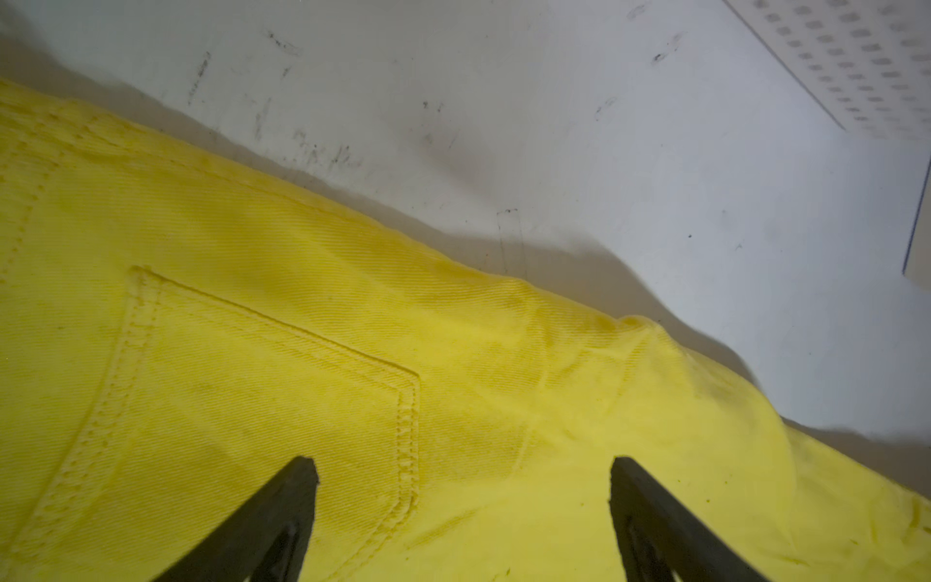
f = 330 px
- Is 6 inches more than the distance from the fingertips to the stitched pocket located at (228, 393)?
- Yep
